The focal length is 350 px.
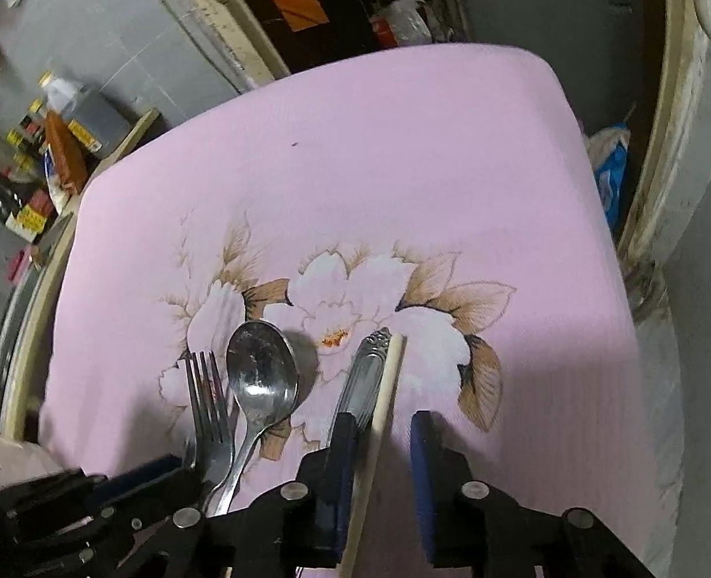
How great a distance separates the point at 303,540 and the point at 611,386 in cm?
10.6

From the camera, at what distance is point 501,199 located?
0.142m

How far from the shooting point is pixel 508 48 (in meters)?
0.194

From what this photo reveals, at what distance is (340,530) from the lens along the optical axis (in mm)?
66

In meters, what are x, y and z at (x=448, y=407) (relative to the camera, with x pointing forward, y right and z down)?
(0.113, 0.032, 0.040)

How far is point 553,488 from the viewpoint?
0.086m

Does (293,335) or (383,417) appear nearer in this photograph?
(383,417)

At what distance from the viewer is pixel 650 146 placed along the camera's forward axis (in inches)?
19.20

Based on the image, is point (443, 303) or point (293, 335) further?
point (293, 335)

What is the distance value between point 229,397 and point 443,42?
1507 mm

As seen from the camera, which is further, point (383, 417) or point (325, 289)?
point (325, 289)

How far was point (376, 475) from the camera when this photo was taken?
0.111 metres

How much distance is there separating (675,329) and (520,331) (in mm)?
931

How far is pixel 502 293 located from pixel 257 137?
0.210 meters

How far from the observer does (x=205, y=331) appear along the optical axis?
184 millimetres

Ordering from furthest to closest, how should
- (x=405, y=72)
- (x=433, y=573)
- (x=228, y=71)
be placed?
(x=228, y=71), (x=405, y=72), (x=433, y=573)

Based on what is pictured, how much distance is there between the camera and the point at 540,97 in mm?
160

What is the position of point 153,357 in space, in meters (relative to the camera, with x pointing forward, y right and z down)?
(0.196, -0.130, 0.040)

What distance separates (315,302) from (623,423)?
13.7 cm

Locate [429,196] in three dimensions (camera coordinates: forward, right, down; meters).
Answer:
(0.160, 0.034, -0.044)

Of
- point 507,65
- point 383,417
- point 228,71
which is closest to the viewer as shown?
point 383,417

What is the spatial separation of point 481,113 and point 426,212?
7.5 cm

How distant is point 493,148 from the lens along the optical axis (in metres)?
0.156
